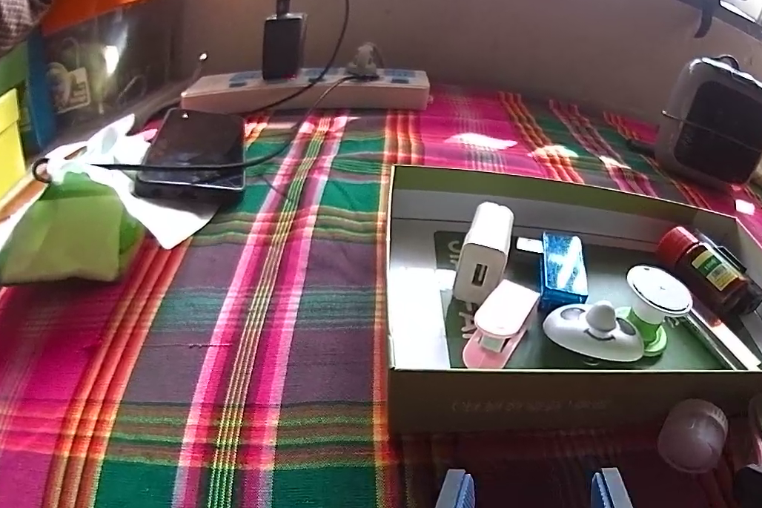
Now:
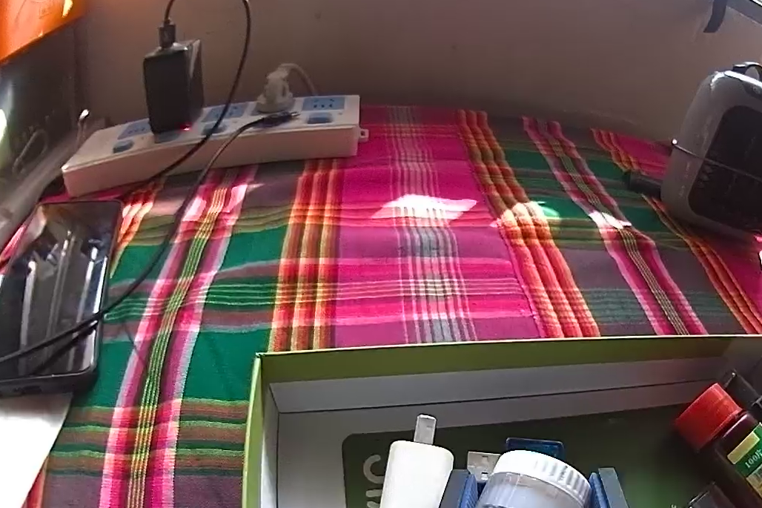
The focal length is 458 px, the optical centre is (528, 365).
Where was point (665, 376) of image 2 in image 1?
[648, 228]
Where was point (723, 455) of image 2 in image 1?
[688, 264]
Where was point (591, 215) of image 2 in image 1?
[600, 157]
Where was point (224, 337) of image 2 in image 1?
[346, 184]
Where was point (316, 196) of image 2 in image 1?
[401, 127]
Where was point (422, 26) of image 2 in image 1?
[471, 26]
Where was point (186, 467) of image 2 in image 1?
[321, 236]
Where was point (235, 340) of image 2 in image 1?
[354, 186]
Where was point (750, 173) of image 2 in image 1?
[722, 133]
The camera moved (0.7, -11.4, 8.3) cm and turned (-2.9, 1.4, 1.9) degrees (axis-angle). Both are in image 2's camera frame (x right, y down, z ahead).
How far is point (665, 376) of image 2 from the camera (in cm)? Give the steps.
Same point in image 1: (648, 228)
Lens distortion: too large to triangulate
Estimated depth ≈ 20.3 cm
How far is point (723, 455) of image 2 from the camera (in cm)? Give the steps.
Same point in image 1: (688, 264)
Lens distortion: too large to triangulate
Estimated depth ≈ 17.3 cm
